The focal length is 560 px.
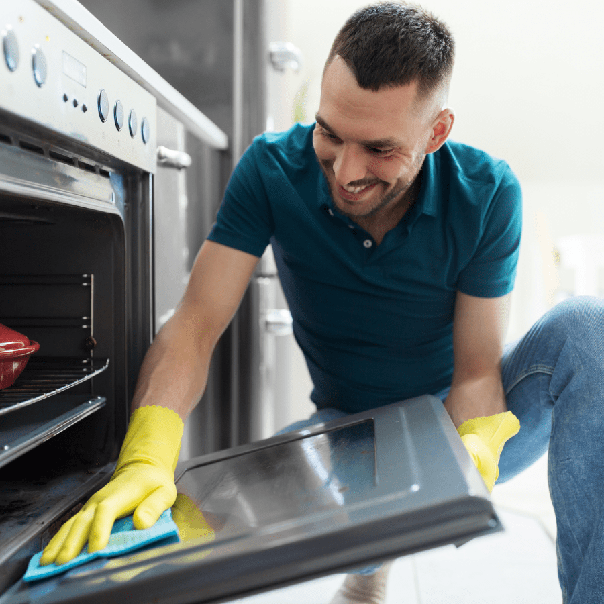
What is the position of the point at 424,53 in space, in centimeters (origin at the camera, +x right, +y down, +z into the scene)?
(22, -45, 101)

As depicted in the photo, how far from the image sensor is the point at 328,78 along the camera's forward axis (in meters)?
1.04

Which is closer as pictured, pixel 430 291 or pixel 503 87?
pixel 430 291

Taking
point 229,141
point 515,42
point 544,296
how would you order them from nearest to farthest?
point 229,141 → point 515,42 → point 544,296

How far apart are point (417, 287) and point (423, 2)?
96.9 inches

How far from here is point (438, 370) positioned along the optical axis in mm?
1396

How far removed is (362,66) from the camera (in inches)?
38.3

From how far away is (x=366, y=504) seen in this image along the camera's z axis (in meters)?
0.56

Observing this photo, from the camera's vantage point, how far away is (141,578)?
0.54m

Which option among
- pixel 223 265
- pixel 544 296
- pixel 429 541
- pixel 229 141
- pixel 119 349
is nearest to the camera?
pixel 429 541

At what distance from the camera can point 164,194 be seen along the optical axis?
44.9 inches

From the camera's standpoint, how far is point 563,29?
310 centimetres

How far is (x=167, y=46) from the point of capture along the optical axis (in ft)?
5.30

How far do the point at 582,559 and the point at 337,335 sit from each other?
0.67 meters

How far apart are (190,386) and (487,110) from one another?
3.22 meters

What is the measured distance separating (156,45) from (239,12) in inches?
10.3

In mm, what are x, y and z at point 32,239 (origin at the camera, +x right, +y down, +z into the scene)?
(-454, -106, 938)

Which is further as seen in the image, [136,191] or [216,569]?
[136,191]

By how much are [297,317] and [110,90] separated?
29.0 inches

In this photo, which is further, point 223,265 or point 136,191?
point 223,265

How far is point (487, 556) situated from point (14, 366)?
156cm

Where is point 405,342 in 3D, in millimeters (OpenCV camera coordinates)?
(247, 97, 1336)

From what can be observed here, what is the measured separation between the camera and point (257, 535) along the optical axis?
55 centimetres
